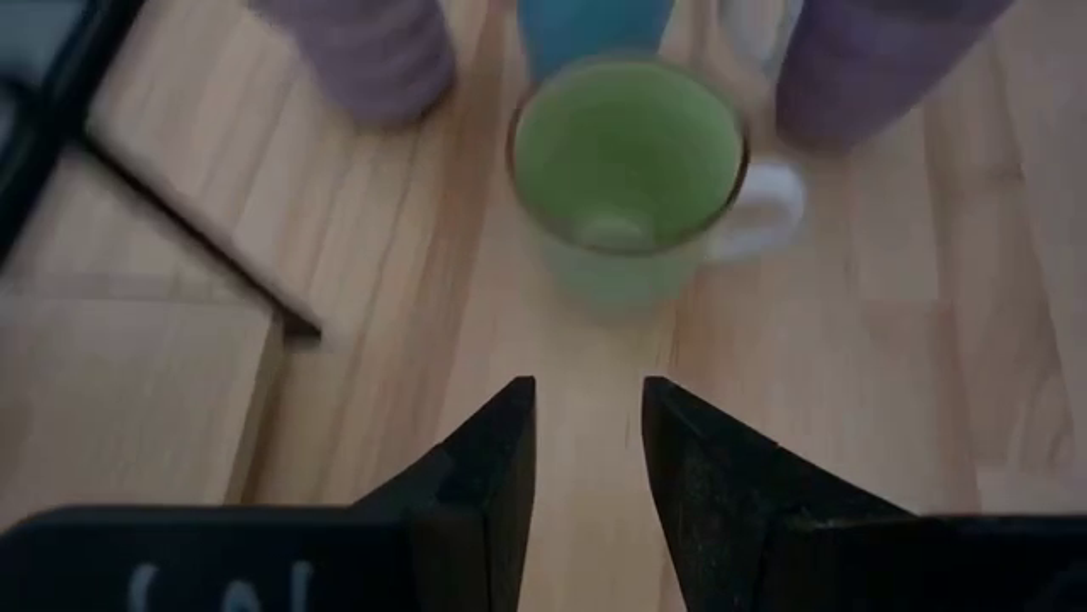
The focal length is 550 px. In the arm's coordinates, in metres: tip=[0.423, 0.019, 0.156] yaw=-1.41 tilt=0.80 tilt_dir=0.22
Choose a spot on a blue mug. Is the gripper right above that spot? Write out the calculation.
Blue mug: at (571, 28)
Spot straight below the gripper: (592, 503)
Gap right in the image: about -0.003 m
Gap up in the image: about 0.202 m
Image right, in the arm's axes = (cos(yaw), sin(yaw)) = (cos(-1.41), sin(-1.41)) = (0.160, -0.987)
Image up, in the arm's axes = (-sin(yaw), cos(yaw)) = (0.987, 0.160)
Move = gap right * image right + gap up * image up = -0.003 * (0.160, -0.987) + 0.202 * (0.987, 0.160) = (0.199, 0.035) m
Target = tip + move = (0.423, 0.019) + (0.199, 0.035) = (0.622, 0.054) m
Length of the move = sqrt(0.199^2 + 0.035^2) = 0.202 m
Lined up (within 0.02 m)? 0.202 >= 0.02, so no
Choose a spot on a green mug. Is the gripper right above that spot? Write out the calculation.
Green mug: at (632, 167)
Spot straight below the gripper: (592, 503)
Gap right in the image: about 0.025 m
Gap up in the image: about 0.146 m
Image right, in the arm's axes = (cos(yaw), sin(yaw)) = (cos(-1.41), sin(-1.41)) = (0.160, -0.987)
Image up, in the arm's axes = (-sin(yaw), cos(yaw)) = (0.987, 0.160)
Move = gap right * image right + gap up * image up = 0.025 * (0.160, -0.987) + 0.146 * (0.987, 0.160) = (0.148, -0.001) m
Target = tip + move = (0.423, 0.019) + (0.148, -0.001) = (0.571, 0.018) m
Length of the move = sqrt(0.148^2 + (-0.001)^2) = 0.148 m
Lined up (within 0.02 m)? 0.148 >= 0.02, so no
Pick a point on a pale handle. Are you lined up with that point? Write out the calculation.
Pale handle: at (771, 189)
Spot straight below the gripper: (592, 503)
Gap right in the image: about 0.077 m
Gap up in the image: about 0.112 m
Image right, in the arm's axes = (cos(yaw), sin(yaw)) = (cos(-1.41), sin(-1.41)) = (0.160, -0.987)
Image up, in the arm's axes = (-sin(yaw), cos(yaw)) = (0.987, 0.160)
Move = gap right * image right + gap up * image up = 0.077 * (0.160, -0.987) + 0.112 * (0.987, 0.160) = (0.123, -0.058) m
Target = tip + move = (0.423, 0.019) + (0.123, -0.058) = (0.546, -0.039) m
Length of the move = sqrt(0.123^2 + (-0.058)^2) = 0.136 m
Lined up (within 0.02 m)? 0.136 >= 0.02, so no
